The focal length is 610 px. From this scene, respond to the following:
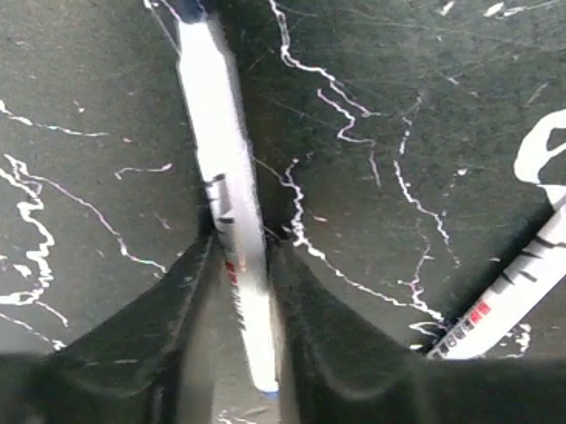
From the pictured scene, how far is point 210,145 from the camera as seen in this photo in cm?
11.8

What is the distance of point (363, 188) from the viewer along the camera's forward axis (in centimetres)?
13.4

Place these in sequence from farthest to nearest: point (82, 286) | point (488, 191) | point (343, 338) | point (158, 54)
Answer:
point (82, 286)
point (488, 191)
point (158, 54)
point (343, 338)

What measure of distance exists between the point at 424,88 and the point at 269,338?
8.3 cm

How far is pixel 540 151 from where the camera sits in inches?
4.97

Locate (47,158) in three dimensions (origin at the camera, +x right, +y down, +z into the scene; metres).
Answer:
(-0.051, -0.012, 0.127)

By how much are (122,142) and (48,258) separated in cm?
4.7

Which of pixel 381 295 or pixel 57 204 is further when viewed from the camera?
pixel 381 295

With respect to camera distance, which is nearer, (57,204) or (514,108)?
(514,108)

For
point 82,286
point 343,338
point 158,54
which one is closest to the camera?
point 343,338

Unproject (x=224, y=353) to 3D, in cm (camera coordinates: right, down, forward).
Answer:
(-1.8, 4.3, 18.8)

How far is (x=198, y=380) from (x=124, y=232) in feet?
0.206

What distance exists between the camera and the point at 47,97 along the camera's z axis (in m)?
0.115

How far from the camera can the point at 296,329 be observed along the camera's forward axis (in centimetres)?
8.8

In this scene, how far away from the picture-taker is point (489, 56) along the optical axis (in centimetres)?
10.8

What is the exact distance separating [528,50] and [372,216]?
50 mm

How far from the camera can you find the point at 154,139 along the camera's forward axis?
123mm

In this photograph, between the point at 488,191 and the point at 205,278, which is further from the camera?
the point at 488,191

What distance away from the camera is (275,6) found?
10.1 cm

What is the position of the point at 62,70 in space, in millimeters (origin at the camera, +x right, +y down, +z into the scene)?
(-41, -27, 110)

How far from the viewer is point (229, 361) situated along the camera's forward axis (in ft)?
0.630

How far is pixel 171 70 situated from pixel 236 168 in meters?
0.024
